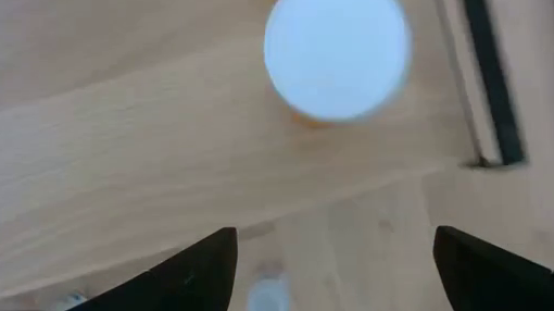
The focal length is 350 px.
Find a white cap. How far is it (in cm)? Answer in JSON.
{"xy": [337, 44], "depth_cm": 10.6}
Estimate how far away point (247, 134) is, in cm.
17.3
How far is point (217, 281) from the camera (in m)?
0.088
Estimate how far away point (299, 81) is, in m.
0.108
